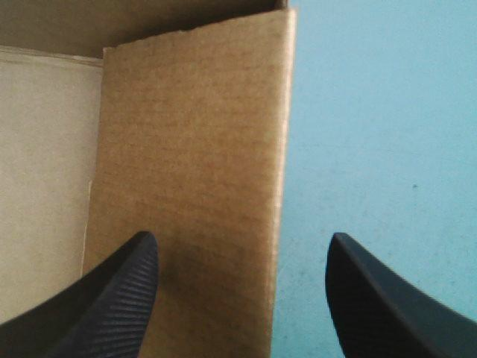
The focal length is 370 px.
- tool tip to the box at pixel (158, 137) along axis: 3cm
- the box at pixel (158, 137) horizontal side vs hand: Left
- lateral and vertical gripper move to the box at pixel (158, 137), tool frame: 3cm to the left, 3cm up
